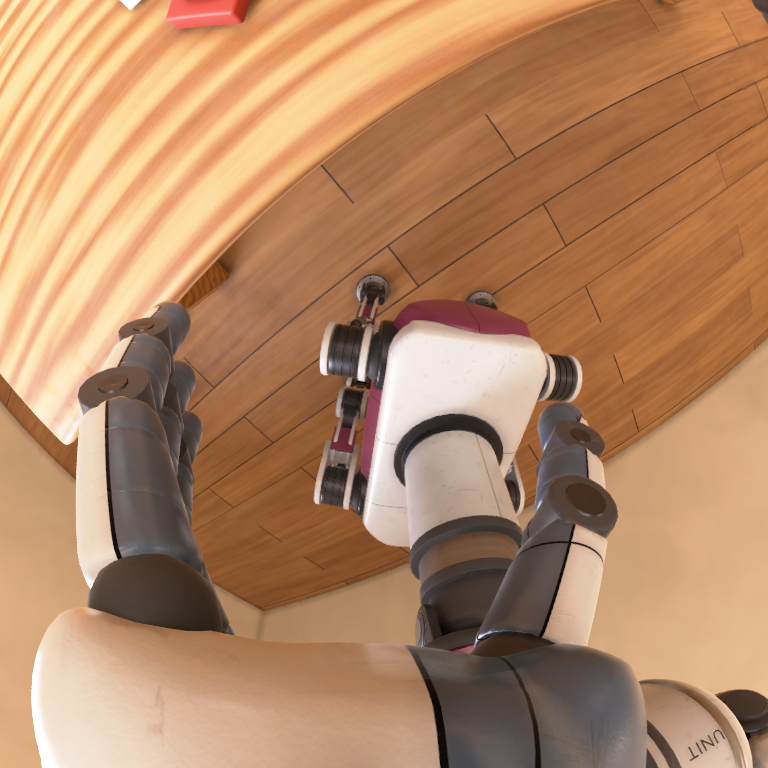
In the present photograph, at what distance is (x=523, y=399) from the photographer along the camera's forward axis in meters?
0.596

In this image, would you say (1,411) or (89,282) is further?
(1,411)

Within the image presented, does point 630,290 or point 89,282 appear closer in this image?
point 89,282

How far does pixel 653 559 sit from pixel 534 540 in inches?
55.67

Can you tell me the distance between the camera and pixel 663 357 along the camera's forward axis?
1173mm

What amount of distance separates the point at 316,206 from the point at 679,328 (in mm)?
1339

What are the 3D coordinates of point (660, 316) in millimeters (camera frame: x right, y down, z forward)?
(994, -243, 1090)

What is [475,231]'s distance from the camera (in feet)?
3.204

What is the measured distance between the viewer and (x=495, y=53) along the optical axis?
708 mm

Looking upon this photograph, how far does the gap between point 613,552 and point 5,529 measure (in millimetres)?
2598

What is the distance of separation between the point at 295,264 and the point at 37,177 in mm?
792

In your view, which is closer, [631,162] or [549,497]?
[549,497]

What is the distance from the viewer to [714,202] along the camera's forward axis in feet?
2.818

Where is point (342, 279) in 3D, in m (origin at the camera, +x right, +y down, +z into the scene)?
(-0.119, -0.299, 1.048)

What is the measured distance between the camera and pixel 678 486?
3.613 ft

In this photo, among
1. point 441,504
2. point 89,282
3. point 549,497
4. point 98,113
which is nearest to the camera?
point 549,497

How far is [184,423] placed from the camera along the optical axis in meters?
0.131

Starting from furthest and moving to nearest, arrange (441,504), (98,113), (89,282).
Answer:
(441,504) > (89,282) > (98,113)

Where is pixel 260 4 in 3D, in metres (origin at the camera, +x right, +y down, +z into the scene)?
(-0.107, -0.330, 0.196)

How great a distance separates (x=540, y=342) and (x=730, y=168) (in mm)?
1043

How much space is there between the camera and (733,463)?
97.0 centimetres

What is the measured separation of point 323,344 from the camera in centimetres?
61.0

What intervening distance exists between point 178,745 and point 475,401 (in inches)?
23.66
